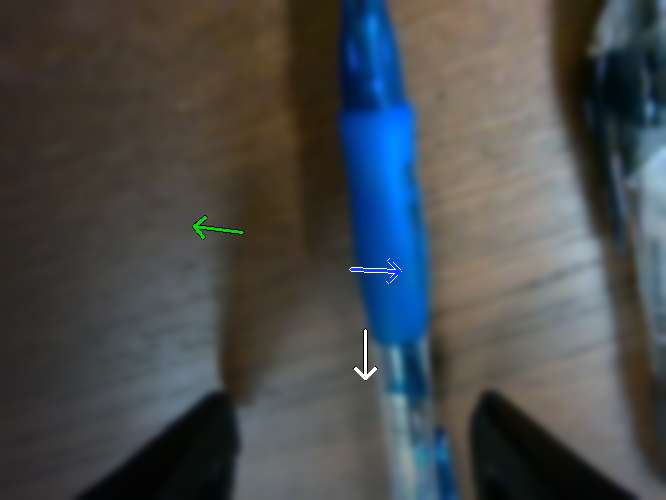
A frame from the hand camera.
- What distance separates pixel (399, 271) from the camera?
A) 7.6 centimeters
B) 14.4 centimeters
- A)
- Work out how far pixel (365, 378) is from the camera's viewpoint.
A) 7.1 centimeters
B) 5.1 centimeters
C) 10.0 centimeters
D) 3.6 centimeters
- C)
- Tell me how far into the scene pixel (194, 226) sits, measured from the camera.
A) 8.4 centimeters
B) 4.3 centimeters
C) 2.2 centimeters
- A)
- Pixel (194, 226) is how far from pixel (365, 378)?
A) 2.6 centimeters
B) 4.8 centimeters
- B)
